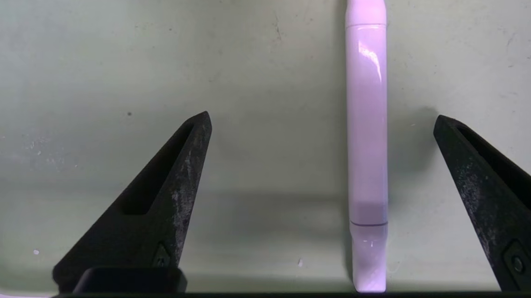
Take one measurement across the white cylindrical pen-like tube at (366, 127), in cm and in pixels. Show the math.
True size ≈ 1.5 cm
Edges: (347, 127), (386, 127)
Apparent size = 386 - 347 = 39 px
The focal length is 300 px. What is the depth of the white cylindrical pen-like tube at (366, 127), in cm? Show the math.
Depth = focal length * true size / apparent size = 300 * 1.5 / 39 = 11.5 cm
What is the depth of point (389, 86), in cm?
13.1
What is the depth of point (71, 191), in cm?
14.7
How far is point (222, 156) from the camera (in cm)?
14.0
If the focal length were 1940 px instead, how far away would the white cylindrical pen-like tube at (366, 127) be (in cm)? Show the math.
Depth = focal length * true size / apparent size = 1940 * 1.5 / 39 = 74.6 cm
